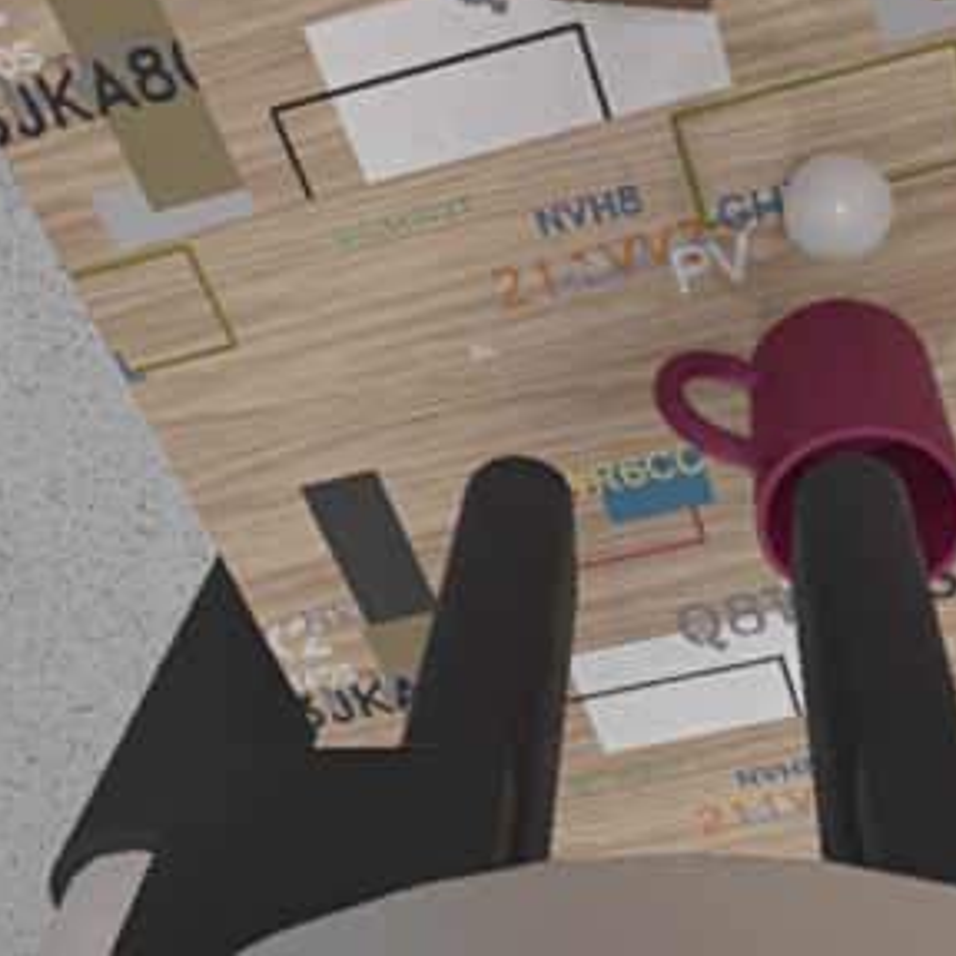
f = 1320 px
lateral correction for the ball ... right: 5cm
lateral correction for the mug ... right: 4cm
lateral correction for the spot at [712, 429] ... right: 1cm
